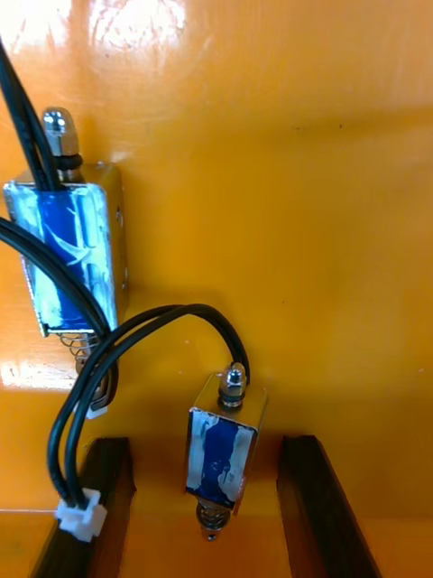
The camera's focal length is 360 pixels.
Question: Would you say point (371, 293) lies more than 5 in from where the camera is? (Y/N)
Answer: N.

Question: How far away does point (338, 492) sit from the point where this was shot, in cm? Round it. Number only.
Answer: 8

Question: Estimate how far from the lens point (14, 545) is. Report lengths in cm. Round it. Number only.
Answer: 10

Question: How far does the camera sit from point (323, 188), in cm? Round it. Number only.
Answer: 7

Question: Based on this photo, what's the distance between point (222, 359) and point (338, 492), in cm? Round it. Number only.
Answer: 4

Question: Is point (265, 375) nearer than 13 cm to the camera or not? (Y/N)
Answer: Y.

